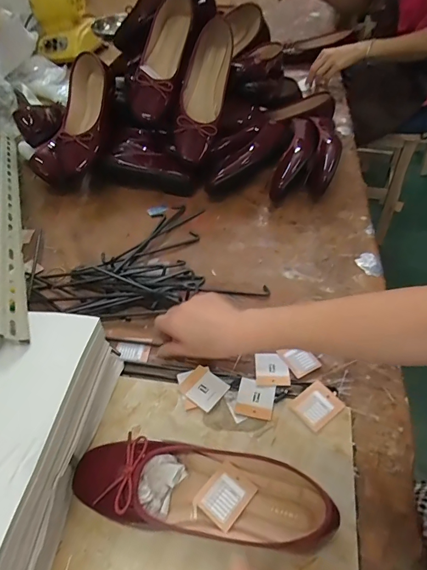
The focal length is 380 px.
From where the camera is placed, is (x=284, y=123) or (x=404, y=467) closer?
(x=404, y=467)

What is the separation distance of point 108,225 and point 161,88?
10.10 inches

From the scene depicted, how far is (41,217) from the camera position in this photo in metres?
0.733

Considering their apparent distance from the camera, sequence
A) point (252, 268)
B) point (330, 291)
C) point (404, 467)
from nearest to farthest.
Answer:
point (404, 467) → point (330, 291) → point (252, 268)

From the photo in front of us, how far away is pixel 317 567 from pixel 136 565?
0.170 m

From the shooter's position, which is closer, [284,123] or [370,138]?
[284,123]

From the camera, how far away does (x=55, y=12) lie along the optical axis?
1197mm

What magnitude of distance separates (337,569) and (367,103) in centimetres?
114.5

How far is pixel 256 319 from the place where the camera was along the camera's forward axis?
418 millimetres

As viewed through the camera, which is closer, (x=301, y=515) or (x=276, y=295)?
(x=301, y=515)

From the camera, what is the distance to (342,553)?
1.155 ft

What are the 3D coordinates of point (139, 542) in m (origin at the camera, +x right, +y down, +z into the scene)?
(-0.074, 0.255, 0.373)

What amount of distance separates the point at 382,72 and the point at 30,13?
1100 mm

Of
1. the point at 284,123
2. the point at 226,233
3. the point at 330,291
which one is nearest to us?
the point at 330,291

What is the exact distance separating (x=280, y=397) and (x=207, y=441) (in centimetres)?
10.2

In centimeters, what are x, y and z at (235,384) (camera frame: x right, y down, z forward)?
(2.8, 12.5, 47.6)

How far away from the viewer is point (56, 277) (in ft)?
2.061

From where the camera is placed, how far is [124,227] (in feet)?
2.311

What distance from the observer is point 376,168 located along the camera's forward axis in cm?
161.7

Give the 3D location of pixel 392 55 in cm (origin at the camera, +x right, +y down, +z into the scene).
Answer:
(44.5, -57.3, 94.1)

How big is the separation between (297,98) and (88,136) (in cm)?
50.5

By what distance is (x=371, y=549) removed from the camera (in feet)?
1.170

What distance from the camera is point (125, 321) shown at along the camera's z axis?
56.7 cm
